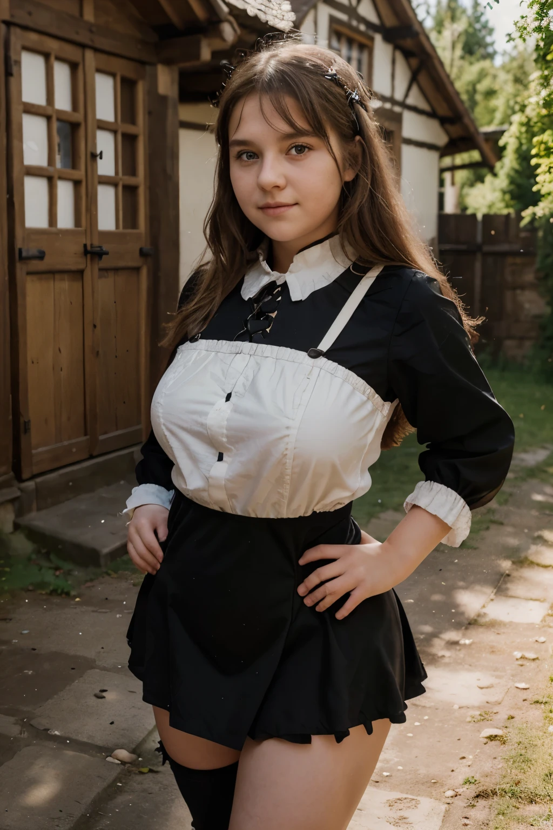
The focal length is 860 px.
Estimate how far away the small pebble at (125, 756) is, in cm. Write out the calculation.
Edge pixels: (113, 751), (134, 761)
Physical size ≈ 7.9 cm
Size in pixels = sqrt((134 - 113)^2 + (761 - 751)^2) = 23 px
Distance from the camera = focal length * physical size / size in pixels = 860 * 7.9 / 23 = 295.4 cm
